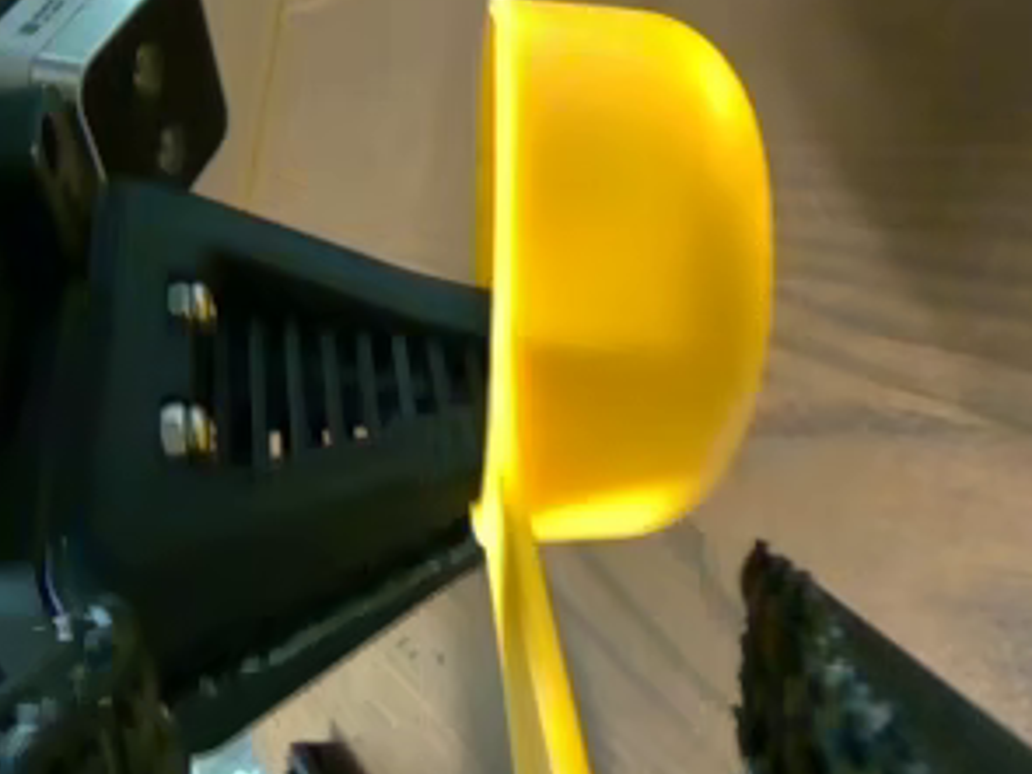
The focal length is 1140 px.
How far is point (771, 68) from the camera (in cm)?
29.6
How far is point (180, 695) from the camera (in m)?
0.137
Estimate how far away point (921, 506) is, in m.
0.230
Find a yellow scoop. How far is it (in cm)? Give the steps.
Position in the image: (624, 173)
Edge pixels: (488, 459), (726, 463)
Size in pixels = √((726 − 488)² + (463 − 459)²) = 238 px
Physical size ≈ 2.5 cm
Depth = focal length × physical size ÷ size in pixels = 1140 × 2.5 ÷ 238 = 12.0 cm
